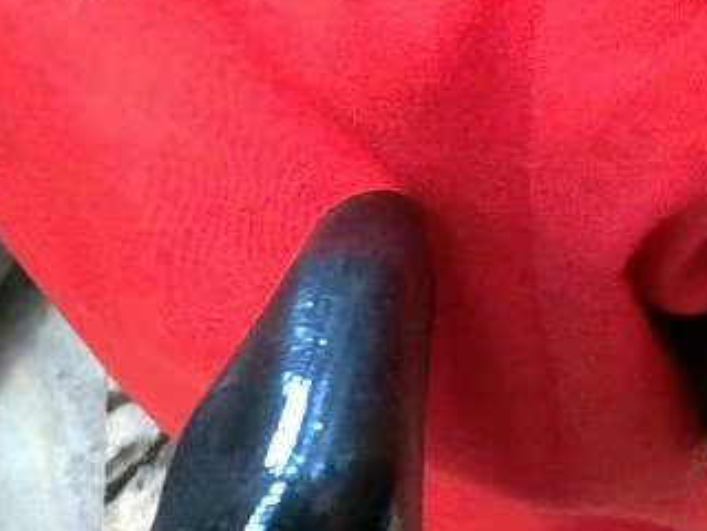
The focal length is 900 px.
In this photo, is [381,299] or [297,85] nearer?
[381,299]

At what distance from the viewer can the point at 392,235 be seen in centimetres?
7.7

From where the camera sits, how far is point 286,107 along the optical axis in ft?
0.366

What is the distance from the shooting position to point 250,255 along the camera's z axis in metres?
0.119

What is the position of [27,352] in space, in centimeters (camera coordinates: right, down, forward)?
(-32.7, 8.8, 96.2)

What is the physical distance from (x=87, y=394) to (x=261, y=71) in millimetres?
839

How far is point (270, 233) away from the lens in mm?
116

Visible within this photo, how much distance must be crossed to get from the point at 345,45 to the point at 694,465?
5.4cm

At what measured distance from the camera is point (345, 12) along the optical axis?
0.301 ft

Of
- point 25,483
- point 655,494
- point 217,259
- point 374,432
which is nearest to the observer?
point 374,432

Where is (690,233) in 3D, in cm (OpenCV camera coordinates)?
(2.6, -0.2, 6.6)

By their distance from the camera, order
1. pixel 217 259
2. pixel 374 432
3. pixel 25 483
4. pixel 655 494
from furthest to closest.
1. pixel 25 483
2. pixel 217 259
3. pixel 655 494
4. pixel 374 432

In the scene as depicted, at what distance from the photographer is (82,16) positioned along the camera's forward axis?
0.143 meters

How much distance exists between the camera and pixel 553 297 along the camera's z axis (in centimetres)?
7.9

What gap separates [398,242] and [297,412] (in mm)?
21

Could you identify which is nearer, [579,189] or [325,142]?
[579,189]

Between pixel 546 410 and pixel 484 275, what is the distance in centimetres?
1.6

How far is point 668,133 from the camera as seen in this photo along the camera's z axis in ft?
0.213

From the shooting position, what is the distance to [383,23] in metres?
0.087

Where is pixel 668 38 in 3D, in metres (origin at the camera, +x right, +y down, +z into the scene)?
(0.024, -0.018, 0.067)

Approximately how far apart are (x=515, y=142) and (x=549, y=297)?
1.4 centimetres

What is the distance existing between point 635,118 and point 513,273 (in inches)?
0.81
